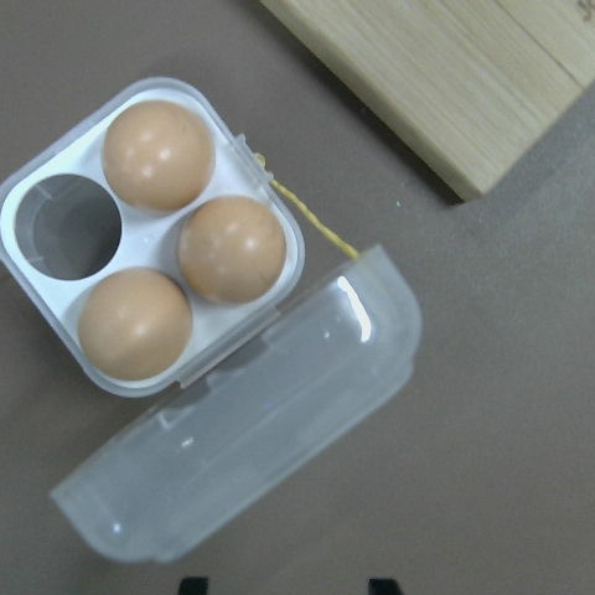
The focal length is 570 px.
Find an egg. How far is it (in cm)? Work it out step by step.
Location: (159, 160)
Opposite edges: (103, 155), (213, 155)
Apparent size = 213 - 103 = 110 px
Actual size ≈ 4.1 cm
Depth = focal length × actual size / apparent size = 570 × 4.1 / 110 = 21.2 cm
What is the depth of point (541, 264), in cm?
26.2
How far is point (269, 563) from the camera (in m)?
0.26
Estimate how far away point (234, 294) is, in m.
0.21
